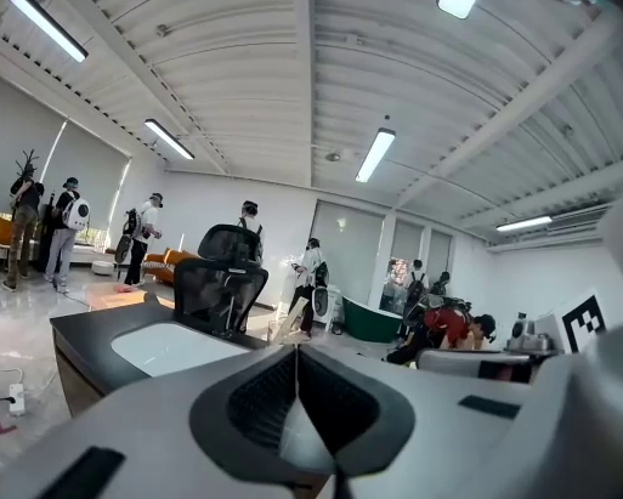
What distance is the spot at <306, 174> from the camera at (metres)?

3.311 metres

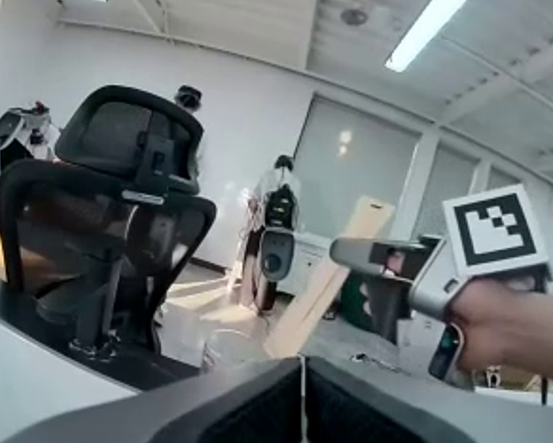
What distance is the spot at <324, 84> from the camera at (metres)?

3.473 metres

